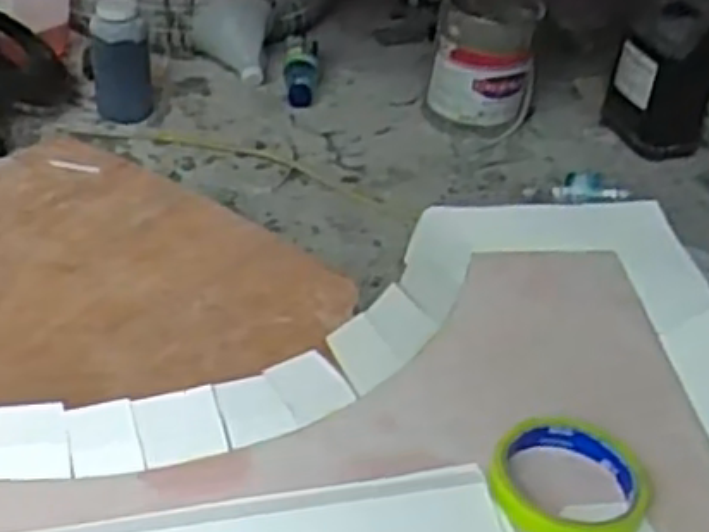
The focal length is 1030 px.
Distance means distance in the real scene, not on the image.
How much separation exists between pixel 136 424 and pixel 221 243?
40.3 centimetres

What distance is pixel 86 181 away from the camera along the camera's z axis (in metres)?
1.100

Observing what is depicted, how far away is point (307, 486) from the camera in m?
0.619

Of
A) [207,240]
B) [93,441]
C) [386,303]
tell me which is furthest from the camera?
[207,240]

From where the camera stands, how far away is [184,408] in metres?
0.632

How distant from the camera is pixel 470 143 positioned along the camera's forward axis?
177.3 cm

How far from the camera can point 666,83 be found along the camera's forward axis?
172.1 cm

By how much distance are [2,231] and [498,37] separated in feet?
3.070

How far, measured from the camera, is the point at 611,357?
73.8cm

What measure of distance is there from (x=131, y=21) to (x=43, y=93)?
230mm

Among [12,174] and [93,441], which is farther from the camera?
[12,174]

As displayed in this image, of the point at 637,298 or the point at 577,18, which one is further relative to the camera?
the point at 577,18

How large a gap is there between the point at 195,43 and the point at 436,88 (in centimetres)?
45.8

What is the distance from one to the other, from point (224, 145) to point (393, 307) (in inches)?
39.44

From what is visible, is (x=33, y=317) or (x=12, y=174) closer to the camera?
(x=33, y=317)

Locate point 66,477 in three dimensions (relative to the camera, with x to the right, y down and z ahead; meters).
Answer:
(-0.174, 0.128, 0.604)

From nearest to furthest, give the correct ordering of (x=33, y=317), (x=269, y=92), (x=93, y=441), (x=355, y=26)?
(x=93, y=441) < (x=33, y=317) < (x=269, y=92) < (x=355, y=26)

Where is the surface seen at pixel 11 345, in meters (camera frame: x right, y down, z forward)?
(-0.304, 0.070, 0.889)

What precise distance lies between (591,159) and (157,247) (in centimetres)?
100.0

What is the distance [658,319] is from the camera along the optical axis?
30.03 inches

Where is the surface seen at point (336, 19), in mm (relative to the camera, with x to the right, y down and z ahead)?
(-39, -495, 2102)

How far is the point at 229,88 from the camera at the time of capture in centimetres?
184.2

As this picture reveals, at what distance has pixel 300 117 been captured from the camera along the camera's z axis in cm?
180.2
